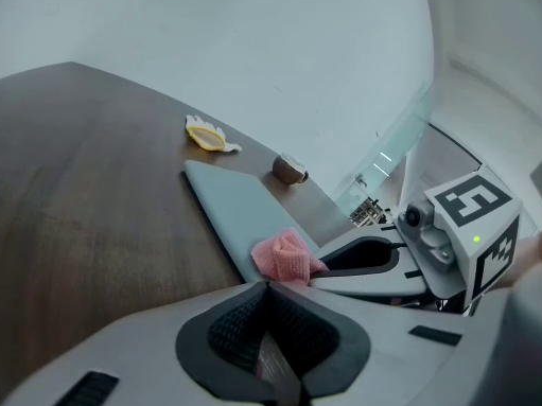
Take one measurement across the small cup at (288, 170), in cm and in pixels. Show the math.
True size ≈ 11.3 cm
Endpoints: (273, 160), (302, 181)
Size in the image = √((302 − 273)² + (181 − 160)²) = 36 px
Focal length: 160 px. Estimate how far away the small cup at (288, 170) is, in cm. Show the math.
Depth = focal length × true size ÷ size in the image = 160 × 11.3 ÷ 36 = 50.2 cm
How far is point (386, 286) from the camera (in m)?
0.098
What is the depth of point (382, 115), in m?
1.105
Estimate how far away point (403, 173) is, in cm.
292.0
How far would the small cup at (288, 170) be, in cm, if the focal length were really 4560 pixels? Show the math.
Depth = focal length × true size ÷ size in the image = 4560 × 11.3 ÷ 36 = 1431.3 cm
